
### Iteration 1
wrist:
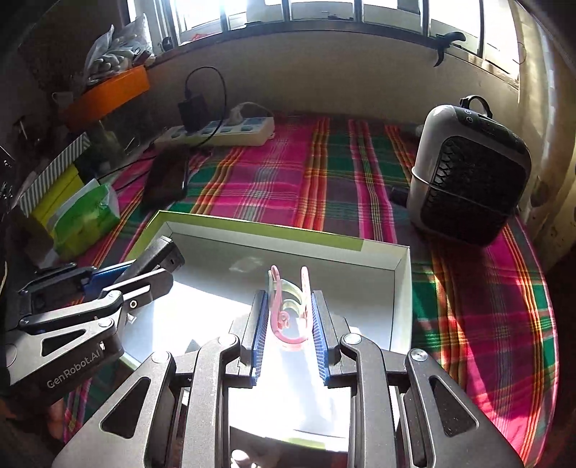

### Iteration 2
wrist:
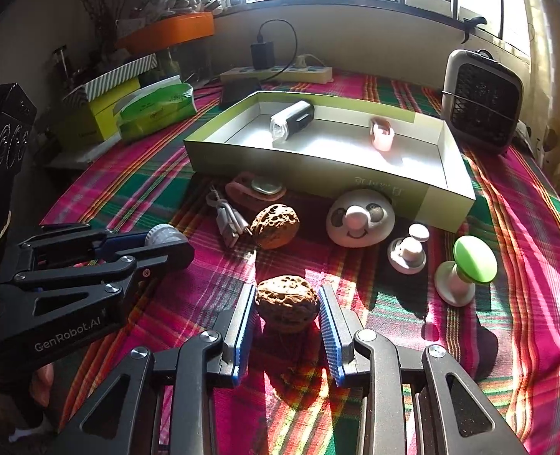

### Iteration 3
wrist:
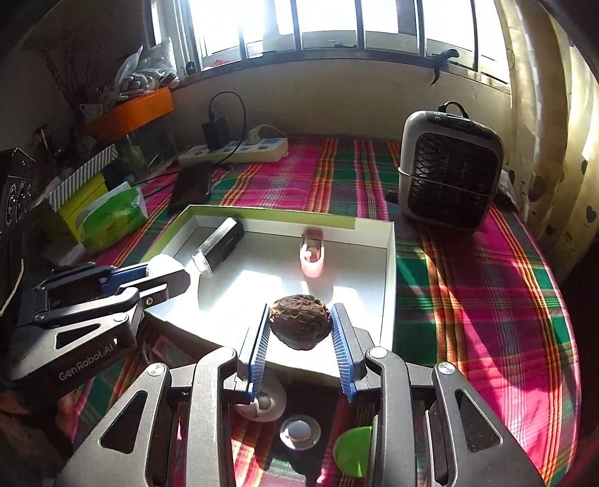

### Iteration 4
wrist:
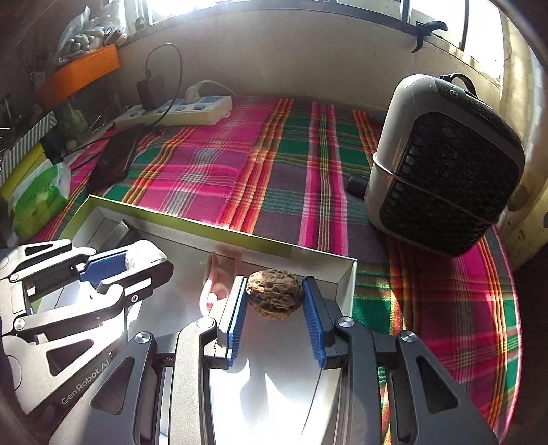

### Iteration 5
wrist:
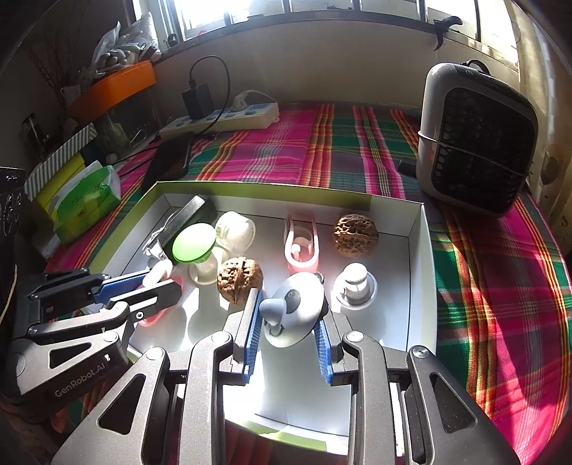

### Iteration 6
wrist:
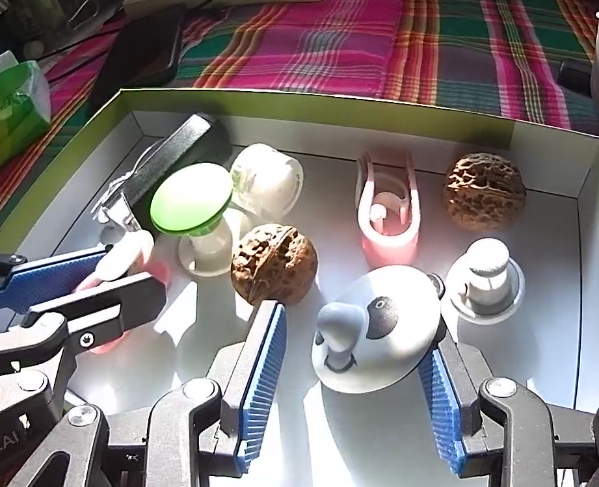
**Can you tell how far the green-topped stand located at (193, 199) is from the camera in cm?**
The distance from the camera to the green-topped stand located at (193, 199) is 14.2 cm.

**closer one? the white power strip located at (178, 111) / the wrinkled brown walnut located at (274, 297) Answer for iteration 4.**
In the comparison between the white power strip located at (178, 111) and the wrinkled brown walnut located at (274, 297), the closer to the camera is the wrinkled brown walnut.

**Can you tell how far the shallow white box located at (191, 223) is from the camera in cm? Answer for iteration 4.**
The distance between the lens and the shallow white box located at (191, 223) is 13.0 cm.

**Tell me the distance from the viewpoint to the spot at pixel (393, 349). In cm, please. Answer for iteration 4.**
Relative to the camera, the spot at pixel (393, 349) sits at a depth of 6.2 cm.

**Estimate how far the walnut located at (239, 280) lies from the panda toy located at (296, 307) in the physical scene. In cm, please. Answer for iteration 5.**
Between the panda toy located at (296, 307) and the walnut located at (239, 280), the distance is 4.3 cm.

